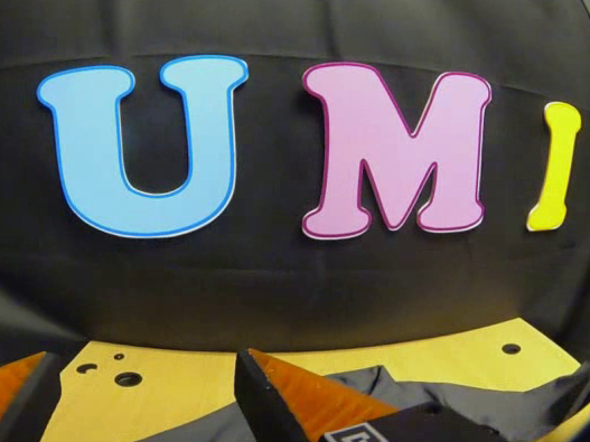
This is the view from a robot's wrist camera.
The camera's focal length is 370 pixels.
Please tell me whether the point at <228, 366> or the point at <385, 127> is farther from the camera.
The point at <228, 366>.
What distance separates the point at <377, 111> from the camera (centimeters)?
53.8 cm.
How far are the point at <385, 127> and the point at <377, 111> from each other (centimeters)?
3.0 cm.
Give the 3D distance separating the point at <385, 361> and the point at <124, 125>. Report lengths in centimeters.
72.0 cm.
